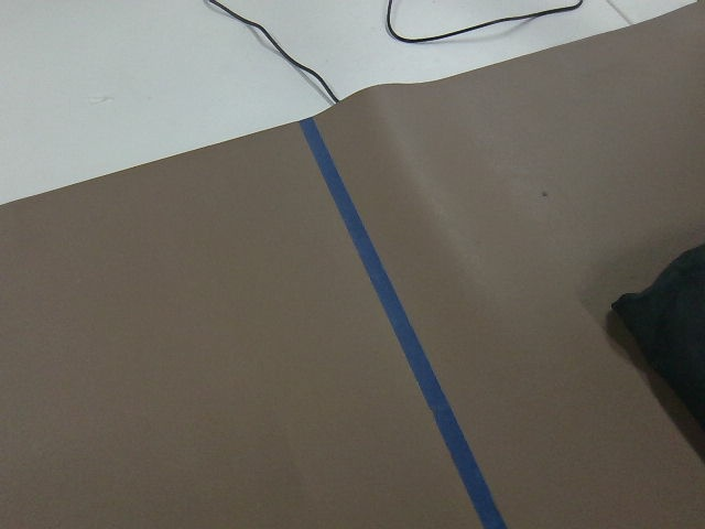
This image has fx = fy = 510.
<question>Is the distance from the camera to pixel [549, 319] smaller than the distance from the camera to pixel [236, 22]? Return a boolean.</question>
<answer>true</answer>
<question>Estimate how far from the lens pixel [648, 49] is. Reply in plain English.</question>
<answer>It's 38.7 centimeters away.</answer>
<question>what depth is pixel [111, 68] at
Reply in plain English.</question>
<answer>Looks like 52.8 centimeters.</answer>
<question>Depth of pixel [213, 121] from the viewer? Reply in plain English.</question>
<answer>That's 49.3 centimeters.</answer>
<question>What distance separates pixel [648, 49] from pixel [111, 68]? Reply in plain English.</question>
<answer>~49.5 centimeters</answer>
